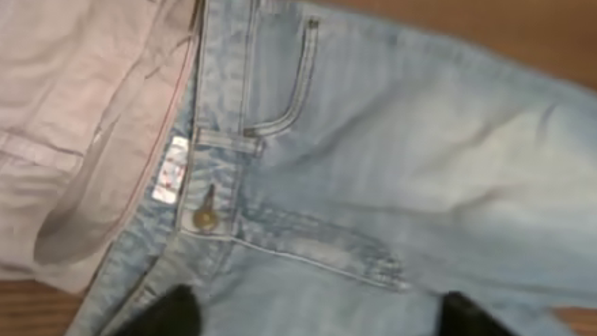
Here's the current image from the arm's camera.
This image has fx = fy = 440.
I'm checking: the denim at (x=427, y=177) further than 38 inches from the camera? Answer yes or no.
no

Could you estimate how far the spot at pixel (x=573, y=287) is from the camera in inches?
16.4

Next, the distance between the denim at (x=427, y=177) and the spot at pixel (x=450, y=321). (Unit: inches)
12.8

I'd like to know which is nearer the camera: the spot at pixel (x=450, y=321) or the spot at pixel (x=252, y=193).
spot at pixel (x=450, y=321)

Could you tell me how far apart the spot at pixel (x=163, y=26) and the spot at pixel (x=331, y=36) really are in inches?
5.8

